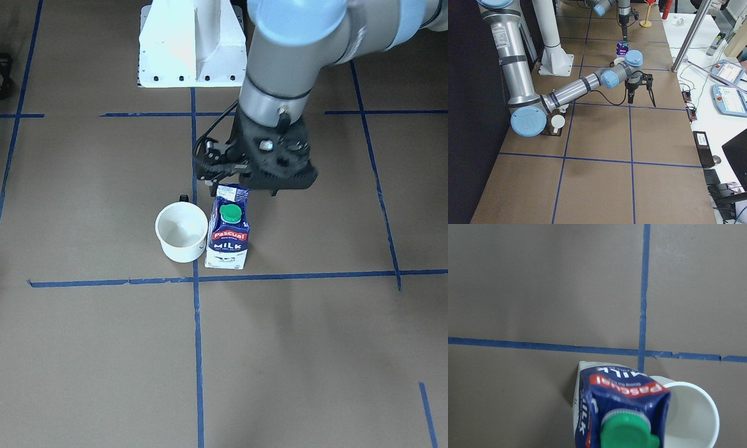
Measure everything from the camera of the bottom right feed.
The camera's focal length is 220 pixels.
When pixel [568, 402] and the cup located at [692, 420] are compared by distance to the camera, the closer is the cup located at [692, 420].
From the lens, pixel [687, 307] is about 13.2 inches away.
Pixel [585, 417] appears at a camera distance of 6.0 inches.
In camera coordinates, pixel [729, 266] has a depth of 13.6 inches.
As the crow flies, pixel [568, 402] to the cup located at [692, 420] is 6.6 inches.
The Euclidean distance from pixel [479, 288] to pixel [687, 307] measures 12.2 inches.
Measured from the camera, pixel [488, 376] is 12.1 inches away.
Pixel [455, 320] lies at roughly 12.1 inches from the camera.
